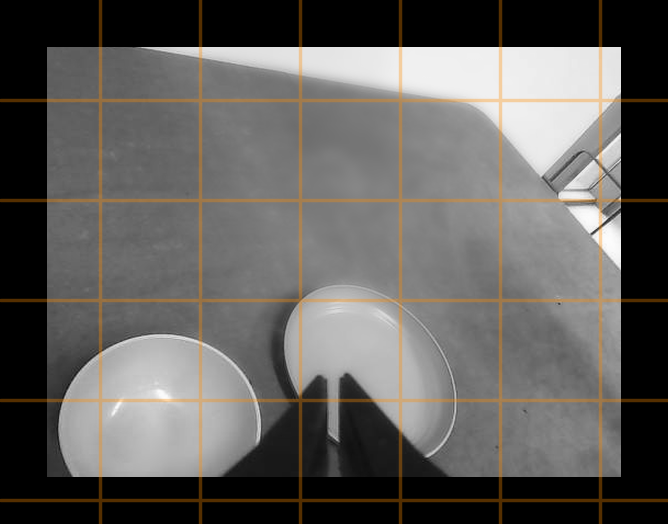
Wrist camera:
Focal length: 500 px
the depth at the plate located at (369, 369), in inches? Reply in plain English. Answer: The plate located at (369, 369) is at a depth of 20.7 in.
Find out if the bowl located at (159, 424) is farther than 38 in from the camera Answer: no
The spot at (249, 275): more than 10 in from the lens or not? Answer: yes
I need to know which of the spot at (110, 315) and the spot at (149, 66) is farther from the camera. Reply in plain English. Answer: Comparing how far the spot at (110, 315) and the spot at (149, 66) are from the camera, the farther is the spot at (149, 66).
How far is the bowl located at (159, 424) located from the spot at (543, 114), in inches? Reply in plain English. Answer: The distance from the bowl located at (159, 424) to the spot at (543, 114) is 52.2 in.
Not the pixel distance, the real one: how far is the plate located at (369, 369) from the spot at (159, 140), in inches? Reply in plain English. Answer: The straight-line distance between the plate located at (369, 369) and the spot at (159, 140) is 14.7 in.
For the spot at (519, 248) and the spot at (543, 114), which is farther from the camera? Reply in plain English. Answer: Measured from the camera, the farther of the spot at (519, 248) and the spot at (543, 114) is the spot at (543, 114).
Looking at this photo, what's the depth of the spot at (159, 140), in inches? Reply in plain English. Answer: The spot at (159, 140) sits 24.2 in from the camera.
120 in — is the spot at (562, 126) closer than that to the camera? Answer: yes
